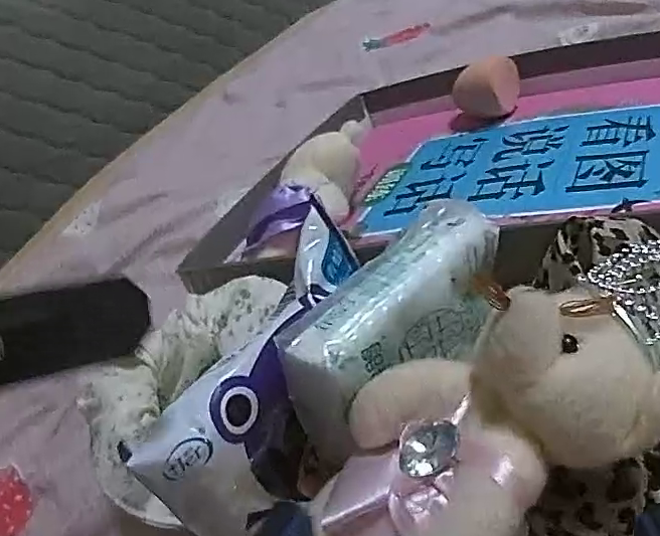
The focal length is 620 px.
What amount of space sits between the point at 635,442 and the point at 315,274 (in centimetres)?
10.7

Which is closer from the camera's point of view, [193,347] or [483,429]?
[483,429]

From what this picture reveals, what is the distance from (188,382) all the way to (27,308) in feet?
0.427

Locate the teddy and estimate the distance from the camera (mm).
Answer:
(489, 406), 134 mm

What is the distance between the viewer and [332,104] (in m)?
0.543

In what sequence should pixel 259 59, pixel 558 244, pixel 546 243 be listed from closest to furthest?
pixel 558 244 → pixel 546 243 → pixel 259 59

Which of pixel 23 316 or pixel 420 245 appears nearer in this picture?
pixel 23 316

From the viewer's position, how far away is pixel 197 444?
14.9 cm

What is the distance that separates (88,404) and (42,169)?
58.7 centimetres

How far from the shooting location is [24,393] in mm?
376

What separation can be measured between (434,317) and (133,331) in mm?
80

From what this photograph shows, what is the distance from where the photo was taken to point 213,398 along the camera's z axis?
0.156 m

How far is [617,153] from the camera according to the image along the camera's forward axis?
27.9 cm

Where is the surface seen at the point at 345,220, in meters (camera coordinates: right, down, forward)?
(0.008, -0.026, 0.348)

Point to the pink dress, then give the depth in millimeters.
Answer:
[373, 526], 134 millimeters

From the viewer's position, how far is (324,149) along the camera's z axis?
1.102ft

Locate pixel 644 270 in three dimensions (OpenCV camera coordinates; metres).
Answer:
(0.072, -0.001, 0.130)

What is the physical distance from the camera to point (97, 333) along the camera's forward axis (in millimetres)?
127

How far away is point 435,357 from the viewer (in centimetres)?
16.6
